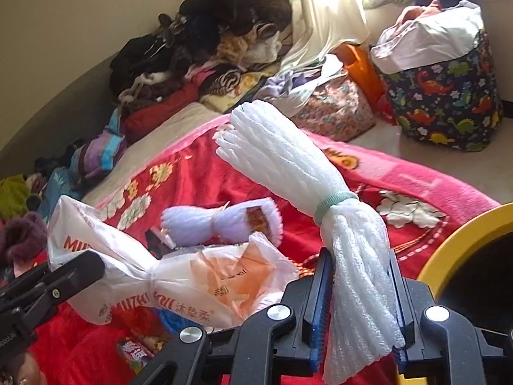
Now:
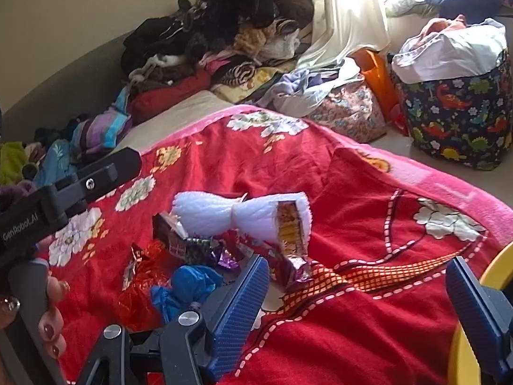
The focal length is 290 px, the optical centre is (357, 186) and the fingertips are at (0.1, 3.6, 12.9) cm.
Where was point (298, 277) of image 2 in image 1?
[268, 274]
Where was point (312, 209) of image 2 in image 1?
[282, 211]
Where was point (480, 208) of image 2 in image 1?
[444, 194]
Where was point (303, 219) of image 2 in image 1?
[270, 221]
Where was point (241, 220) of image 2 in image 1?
[221, 227]
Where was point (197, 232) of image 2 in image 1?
[184, 242]
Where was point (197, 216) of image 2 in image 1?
[182, 228]
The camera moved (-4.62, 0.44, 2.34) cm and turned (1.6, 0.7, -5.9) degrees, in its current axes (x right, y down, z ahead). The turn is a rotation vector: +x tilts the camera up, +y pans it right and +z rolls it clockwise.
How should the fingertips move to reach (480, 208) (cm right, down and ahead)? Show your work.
In image 1: (444, 194)
Lens distortion: too large to triangulate
Depth ≈ 32.3 cm
Right of the camera ≈ 14.7 cm
Down from the camera ≈ 2.6 cm
Offset = (right, down, depth) - fingertips = (14.7, 2.6, 32.3) - (0.1, 3.6, 12.9) = (14.6, -1.0, 19.4) cm
Is that point where the fingertips would close? no
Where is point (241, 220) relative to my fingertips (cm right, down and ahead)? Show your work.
In image 1: (221, 227)
Lens distortion: too large to triangulate
Depth ≈ 27.3 cm
Right of the camera ≈ -11.6 cm
Down from the camera ≈ 3.4 cm
Offset = (right, down, depth) - fingertips = (-11.6, 3.4, 27.3) - (0.1, 3.6, 12.9) = (-11.7, -0.2, 14.4) cm
Is that point where the fingertips would close? no
